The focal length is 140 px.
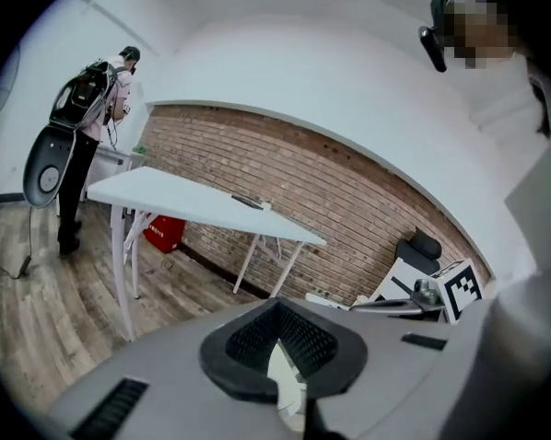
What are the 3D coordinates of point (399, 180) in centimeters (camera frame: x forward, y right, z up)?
(88.4, 99.4, 32.5)

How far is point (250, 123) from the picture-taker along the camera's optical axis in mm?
1051

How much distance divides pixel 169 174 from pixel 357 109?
127.8 centimetres

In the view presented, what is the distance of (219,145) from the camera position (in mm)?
1108

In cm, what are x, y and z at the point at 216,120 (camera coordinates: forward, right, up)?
(109.8, -54.6, 94.9)

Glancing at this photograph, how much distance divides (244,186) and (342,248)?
36.01 inches

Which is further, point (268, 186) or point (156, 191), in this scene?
point (268, 186)

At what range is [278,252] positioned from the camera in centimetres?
78.4

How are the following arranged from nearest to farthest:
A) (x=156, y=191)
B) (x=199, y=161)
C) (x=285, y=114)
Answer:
(x=156, y=191)
(x=285, y=114)
(x=199, y=161)

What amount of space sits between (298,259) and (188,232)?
1060mm

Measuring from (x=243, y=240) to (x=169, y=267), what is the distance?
67.5 centimetres

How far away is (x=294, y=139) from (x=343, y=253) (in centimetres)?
96.9

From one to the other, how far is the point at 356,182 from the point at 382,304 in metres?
0.977

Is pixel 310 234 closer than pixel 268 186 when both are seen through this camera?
Yes

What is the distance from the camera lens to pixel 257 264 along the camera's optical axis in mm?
1120

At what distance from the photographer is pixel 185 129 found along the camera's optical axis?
1.161 metres

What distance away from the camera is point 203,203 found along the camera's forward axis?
34.6cm

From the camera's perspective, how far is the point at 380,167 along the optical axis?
907 millimetres

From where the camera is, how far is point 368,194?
3.087ft

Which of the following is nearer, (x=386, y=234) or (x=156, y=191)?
(x=156, y=191)

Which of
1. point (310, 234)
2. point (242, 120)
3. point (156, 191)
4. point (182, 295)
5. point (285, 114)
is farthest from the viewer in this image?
point (242, 120)

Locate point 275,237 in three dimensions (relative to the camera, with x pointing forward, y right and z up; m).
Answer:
(0.727, 0.003, -0.095)

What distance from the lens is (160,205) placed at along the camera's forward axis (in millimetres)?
203
